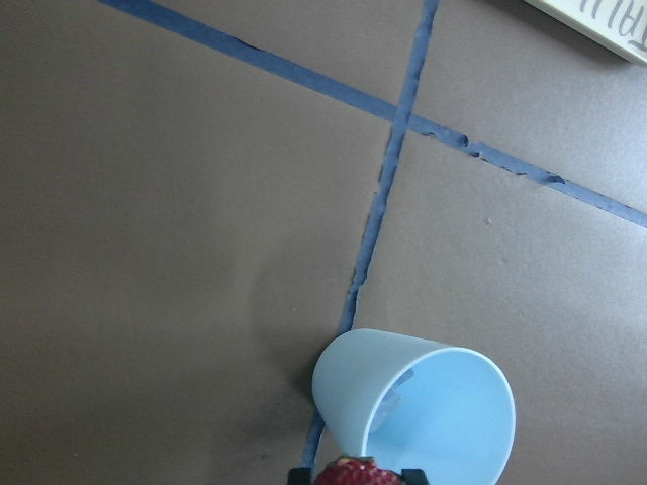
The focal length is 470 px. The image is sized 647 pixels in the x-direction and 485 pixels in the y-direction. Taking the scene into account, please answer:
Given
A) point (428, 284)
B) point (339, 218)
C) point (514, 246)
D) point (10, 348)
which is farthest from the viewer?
point (514, 246)

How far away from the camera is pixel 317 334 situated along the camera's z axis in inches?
10.35

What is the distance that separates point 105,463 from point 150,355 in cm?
5.5

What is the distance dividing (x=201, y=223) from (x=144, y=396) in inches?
3.51

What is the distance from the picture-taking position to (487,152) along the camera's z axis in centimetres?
30.1

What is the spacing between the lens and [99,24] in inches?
8.45

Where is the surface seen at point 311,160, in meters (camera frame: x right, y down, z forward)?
(-0.007, -0.046, 0.256)

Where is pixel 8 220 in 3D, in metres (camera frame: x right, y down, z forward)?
(-0.138, -0.011, 0.206)

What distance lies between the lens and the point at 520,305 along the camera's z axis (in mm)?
318

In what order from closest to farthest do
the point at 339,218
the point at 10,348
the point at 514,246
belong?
the point at 10,348 < the point at 339,218 < the point at 514,246

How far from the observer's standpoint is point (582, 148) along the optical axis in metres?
0.332

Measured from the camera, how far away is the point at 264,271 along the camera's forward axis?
250mm

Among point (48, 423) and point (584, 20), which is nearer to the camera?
point (48, 423)

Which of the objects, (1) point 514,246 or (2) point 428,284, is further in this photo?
(1) point 514,246

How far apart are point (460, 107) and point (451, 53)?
0.108 feet

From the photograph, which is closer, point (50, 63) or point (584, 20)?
point (50, 63)

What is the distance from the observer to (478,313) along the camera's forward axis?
30.5cm

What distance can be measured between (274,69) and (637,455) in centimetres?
39.9

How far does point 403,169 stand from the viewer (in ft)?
0.912

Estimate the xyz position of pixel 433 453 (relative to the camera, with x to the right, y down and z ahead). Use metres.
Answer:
(0.055, 0.104, 0.236)

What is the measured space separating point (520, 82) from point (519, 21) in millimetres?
39

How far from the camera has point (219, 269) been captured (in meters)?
0.241

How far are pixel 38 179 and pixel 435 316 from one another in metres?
0.225
